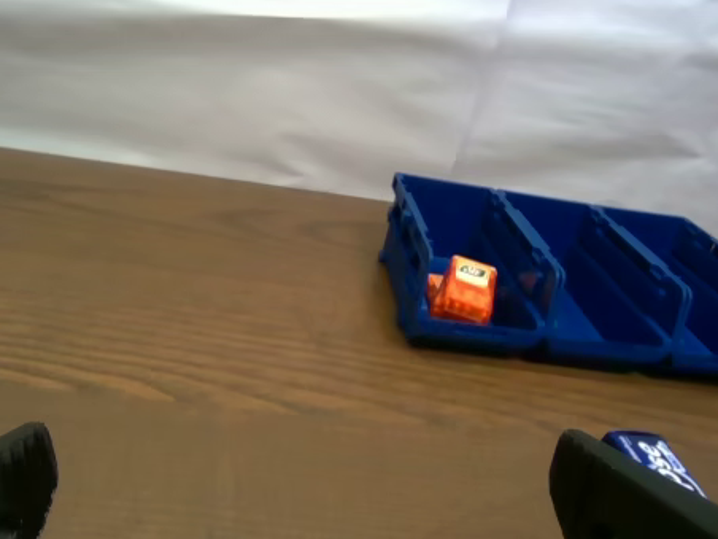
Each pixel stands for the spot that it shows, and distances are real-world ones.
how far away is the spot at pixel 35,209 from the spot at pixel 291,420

about 331mm

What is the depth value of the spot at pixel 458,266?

about 427mm

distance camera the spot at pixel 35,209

about 449mm

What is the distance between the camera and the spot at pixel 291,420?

about 314mm

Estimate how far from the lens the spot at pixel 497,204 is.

about 480mm

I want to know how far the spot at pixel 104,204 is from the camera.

about 486mm

